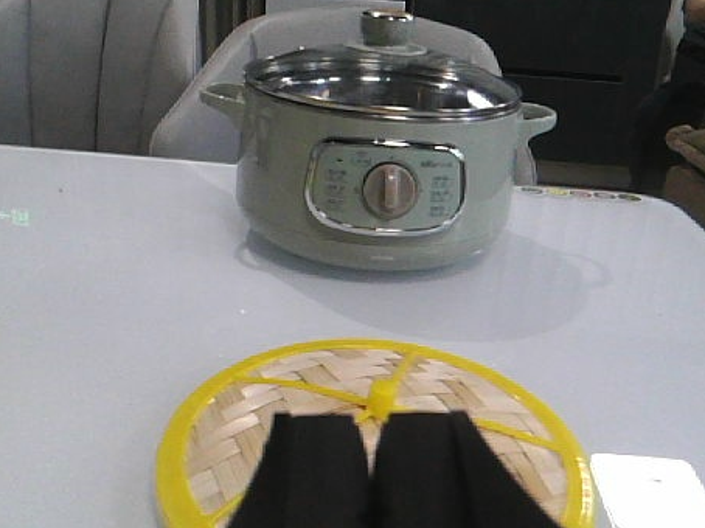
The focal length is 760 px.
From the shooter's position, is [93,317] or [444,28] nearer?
[93,317]

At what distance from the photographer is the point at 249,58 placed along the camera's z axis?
101.5 centimetres

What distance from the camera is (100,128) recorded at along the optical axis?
152.7 cm

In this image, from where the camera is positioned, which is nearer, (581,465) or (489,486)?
(489,486)

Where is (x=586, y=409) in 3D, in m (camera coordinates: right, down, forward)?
(0.147, 0.091, 0.480)

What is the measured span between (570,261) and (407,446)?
626mm

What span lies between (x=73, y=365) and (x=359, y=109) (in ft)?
0.866

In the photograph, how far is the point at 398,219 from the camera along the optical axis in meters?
0.584

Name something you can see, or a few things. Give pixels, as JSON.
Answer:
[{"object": "woven lid", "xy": [323, 406]}]

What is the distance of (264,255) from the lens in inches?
26.07

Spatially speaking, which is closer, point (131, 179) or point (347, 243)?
point (347, 243)

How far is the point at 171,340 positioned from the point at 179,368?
0.121ft

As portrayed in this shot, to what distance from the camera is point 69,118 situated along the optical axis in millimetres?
1545

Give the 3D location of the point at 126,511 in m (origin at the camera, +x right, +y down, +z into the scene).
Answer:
(-0.108, 0.118, 0.369)

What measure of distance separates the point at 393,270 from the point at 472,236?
0.074 m

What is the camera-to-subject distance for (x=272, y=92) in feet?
1.943

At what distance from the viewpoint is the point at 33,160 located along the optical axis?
854mm

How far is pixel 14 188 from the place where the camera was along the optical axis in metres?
0.767
